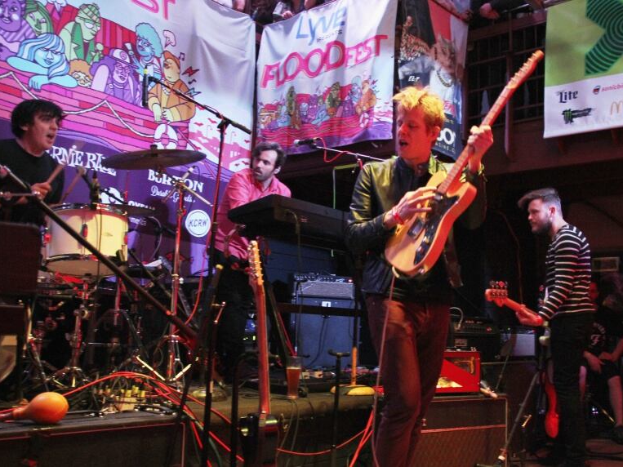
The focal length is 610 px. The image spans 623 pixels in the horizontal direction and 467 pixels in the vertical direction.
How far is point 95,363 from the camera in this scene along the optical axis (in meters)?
4.64

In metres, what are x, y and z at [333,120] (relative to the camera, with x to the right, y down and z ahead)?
(0.24, -1.23, 6.60)

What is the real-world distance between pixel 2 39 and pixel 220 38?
240 cm

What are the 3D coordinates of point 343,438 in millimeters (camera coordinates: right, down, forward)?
(191, 1231, 3639)

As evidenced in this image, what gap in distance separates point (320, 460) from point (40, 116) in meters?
2.69

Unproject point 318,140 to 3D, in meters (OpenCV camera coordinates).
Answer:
(0.04, -0.60, 3.92)

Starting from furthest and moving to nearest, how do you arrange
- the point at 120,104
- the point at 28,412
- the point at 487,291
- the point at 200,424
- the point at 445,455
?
the point at 120,104 → the point at 487,291 → the point at 445,455 → the point at 200,424 → the point at 28,412

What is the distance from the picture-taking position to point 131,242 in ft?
17.5

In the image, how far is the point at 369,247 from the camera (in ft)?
8.36

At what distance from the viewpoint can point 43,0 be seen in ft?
16.2

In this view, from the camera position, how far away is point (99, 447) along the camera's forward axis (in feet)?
7.90

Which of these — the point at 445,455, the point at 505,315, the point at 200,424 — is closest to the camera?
the point at 200,424

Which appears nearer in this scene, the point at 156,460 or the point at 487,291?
the point at 156,460

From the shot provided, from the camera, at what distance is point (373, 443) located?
9.36ft

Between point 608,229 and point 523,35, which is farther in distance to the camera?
point 608,229

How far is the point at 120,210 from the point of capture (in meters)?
3.84

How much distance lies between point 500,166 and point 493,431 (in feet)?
13.5

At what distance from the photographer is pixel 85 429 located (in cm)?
236

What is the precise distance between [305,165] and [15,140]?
4.06 metres

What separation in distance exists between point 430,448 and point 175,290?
1832 millimetres

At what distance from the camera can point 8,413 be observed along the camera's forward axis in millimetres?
2407

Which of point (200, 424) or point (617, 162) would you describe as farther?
point (617, 162)

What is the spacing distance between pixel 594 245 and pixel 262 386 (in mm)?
7673
